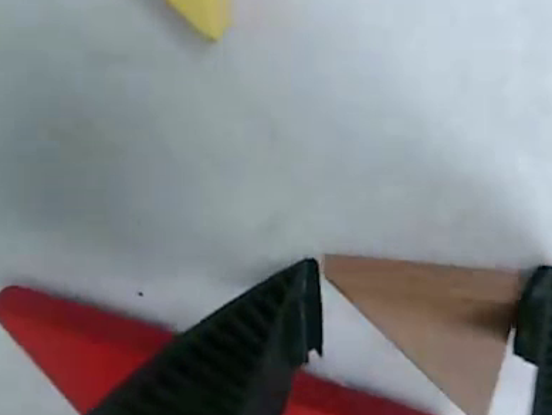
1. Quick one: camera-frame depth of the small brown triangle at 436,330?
It's 0.114 metres away.
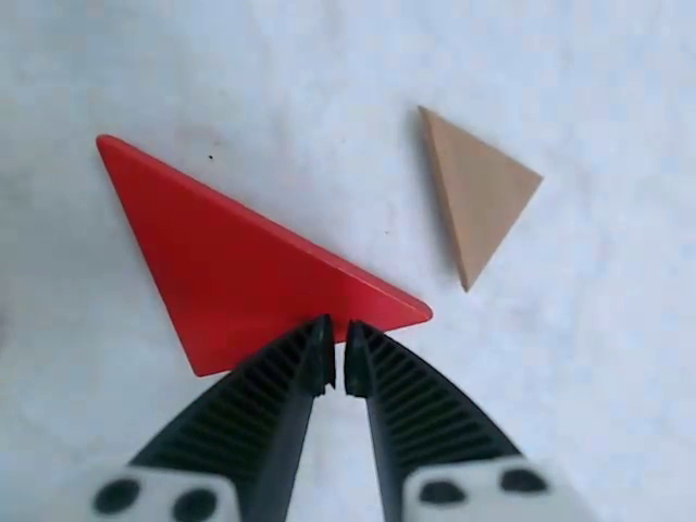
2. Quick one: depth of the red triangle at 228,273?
It's 0.124 metres away.
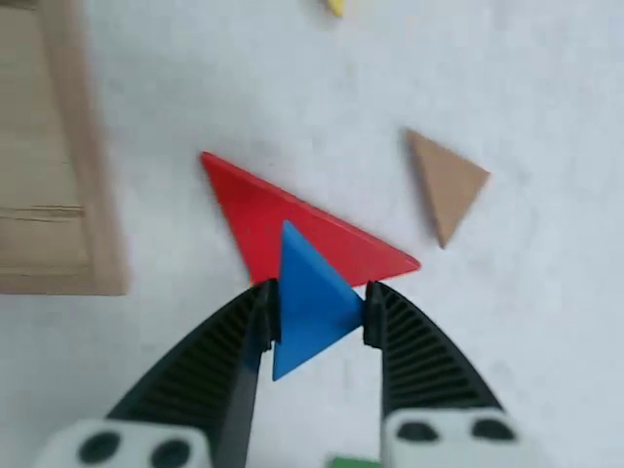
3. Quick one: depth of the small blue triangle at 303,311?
It's 0.125 metres away.
